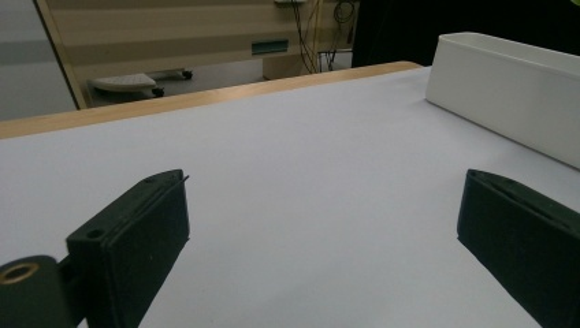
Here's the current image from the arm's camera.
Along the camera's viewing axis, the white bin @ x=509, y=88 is 35.6 centimeters out.
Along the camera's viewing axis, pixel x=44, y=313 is 4.8 centimeters out.
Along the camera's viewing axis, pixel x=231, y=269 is 20.1 centimeters out.
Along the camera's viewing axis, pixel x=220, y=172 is 28.8 centimeters out.
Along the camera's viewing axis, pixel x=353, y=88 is 49.0 centimeters out.
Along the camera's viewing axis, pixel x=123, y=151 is 30.7 centimeters out.
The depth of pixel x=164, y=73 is 214.2 centimeters.
